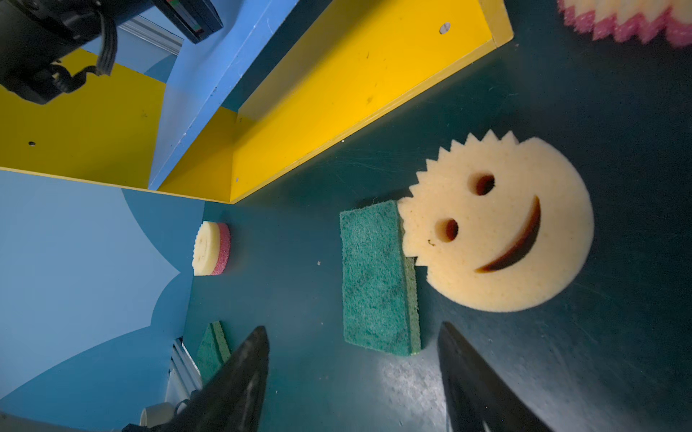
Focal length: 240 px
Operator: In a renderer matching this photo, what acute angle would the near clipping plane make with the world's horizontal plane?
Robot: 45 deg
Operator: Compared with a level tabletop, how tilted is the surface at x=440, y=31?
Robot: 1 deg
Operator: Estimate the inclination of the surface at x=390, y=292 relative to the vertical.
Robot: 88 deg
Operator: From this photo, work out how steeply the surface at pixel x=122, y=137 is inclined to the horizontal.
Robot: 88 deg
